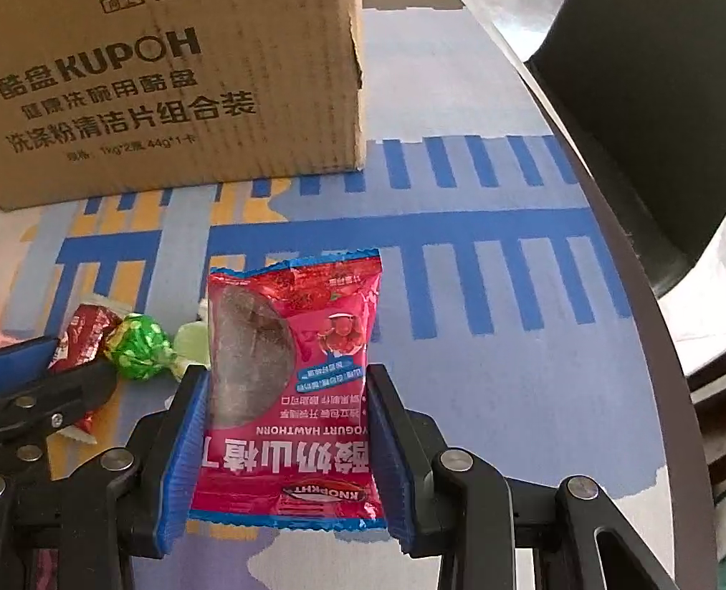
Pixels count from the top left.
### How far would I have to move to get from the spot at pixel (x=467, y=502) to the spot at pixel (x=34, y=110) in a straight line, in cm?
About 22.0 cm apart.

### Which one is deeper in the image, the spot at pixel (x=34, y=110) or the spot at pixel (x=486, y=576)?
The spot at pixel (x=34, y=110) lies farther out.

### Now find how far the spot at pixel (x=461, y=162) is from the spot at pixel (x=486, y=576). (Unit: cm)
It's about 20.3 cm.

